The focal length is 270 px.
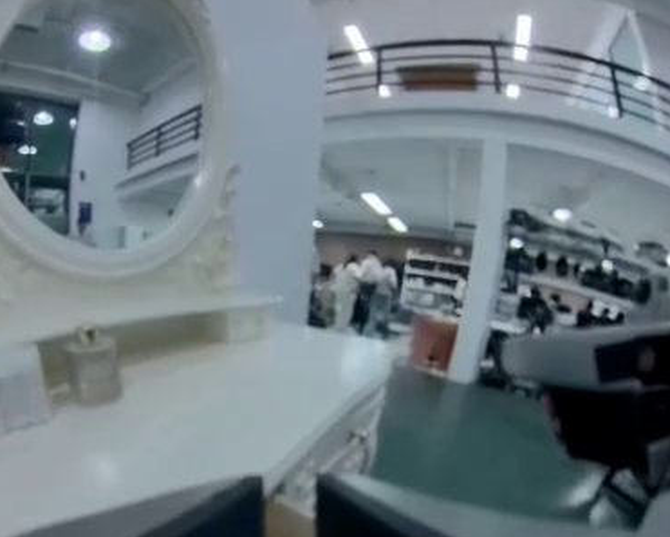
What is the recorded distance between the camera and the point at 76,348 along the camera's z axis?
0.692ft

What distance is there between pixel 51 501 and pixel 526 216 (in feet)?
10.30

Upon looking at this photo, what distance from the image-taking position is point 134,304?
0.39 meters

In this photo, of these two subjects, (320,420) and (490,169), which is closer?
(320,420)

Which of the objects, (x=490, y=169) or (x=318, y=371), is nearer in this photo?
(x=318, y=371)

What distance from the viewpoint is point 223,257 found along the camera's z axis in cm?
62.7

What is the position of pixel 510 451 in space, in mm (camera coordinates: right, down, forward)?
(1149, 1034, 1336)

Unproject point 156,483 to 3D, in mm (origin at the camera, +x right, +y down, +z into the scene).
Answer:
(-140, 165, 140)

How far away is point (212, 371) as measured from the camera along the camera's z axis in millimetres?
372

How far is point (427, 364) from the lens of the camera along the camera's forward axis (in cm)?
279.1

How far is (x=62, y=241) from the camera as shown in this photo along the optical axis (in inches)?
11.87

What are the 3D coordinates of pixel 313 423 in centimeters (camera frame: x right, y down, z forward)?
(-2.0, 17.5, 27.4)

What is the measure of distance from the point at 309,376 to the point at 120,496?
321 millimetres

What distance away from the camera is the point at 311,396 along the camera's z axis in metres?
0.34

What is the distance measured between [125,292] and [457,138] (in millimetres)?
2974

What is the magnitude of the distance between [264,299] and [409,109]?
2844mm

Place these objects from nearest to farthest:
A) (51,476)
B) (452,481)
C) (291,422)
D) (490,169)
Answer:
1. (51,476)
2. (291,422)
3. (452,481)
4. (490,169)

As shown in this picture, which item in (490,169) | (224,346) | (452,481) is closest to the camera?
(224,346)

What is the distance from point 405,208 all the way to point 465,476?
4.21 m

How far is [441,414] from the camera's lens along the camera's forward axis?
1747mm

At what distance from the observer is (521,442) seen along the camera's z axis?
1445mm

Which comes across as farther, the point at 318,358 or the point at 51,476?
the point at 318,358

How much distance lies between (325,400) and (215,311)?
268 mm
